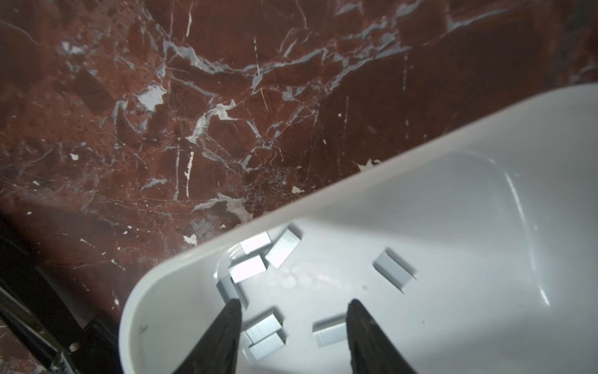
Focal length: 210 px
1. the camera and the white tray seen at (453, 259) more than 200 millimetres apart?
Nope
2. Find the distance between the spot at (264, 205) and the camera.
About 152 millimetres
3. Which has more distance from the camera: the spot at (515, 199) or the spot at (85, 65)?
The spot at (85, 65)
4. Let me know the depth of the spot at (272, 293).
About 159 millimetres
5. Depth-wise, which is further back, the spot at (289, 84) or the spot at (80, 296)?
The spot at (80, 296)
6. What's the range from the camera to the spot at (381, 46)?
About 131 millimetres
